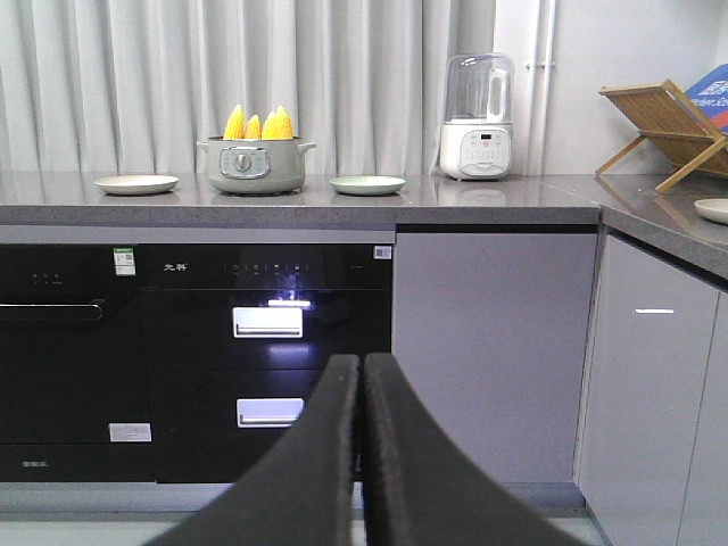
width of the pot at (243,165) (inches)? Approx. 4.8 in.
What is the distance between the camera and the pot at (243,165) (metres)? Approx. 1.315 m.
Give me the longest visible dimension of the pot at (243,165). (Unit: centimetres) Approx. 23.7 cm.
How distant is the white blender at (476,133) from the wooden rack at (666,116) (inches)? Approx. 19.2 in.
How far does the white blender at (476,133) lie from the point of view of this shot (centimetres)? Approx. 161.9 cm.
